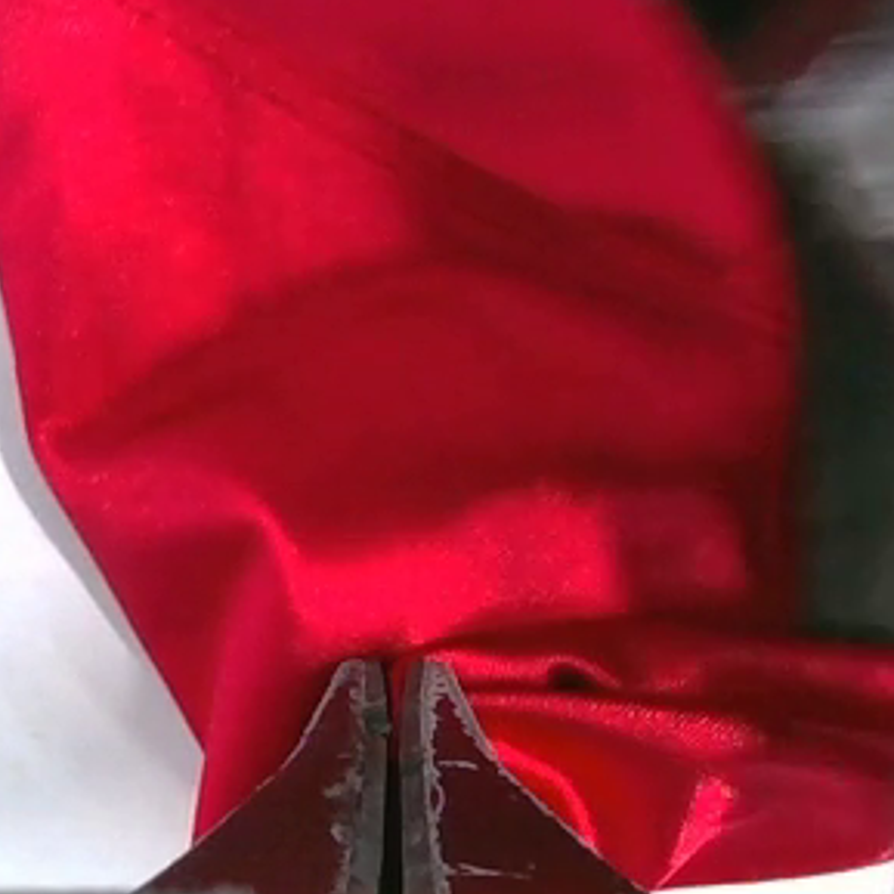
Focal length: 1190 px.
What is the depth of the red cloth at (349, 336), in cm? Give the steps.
True size ≈ 11.6 cm
Opposite edges: (25, 398), (788, 254)
Size in the image = √((788 − 25)² + (398 − 254)²) = 776 px
Depth = focal length × true size / size in the image = 1190 × 11.6 / 776 = 17.8 cm
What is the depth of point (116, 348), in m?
0.160
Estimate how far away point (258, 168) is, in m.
0.166
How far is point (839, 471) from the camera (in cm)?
17.9
